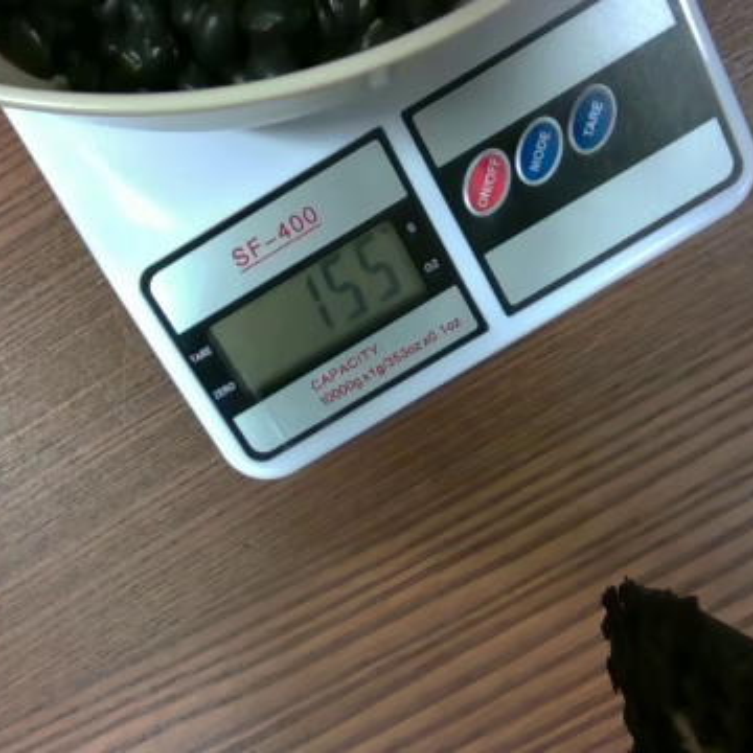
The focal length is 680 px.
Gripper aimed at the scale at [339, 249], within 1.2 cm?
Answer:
no
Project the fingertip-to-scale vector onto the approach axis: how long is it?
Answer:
~8.9 cm
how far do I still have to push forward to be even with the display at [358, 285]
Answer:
~8.7 cm
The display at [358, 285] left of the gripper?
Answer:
no
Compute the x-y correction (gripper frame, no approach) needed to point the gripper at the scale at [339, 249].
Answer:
right 0.7 cm, then up 2.8 cm
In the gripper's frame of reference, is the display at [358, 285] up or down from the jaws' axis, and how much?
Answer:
up 2.0 cm
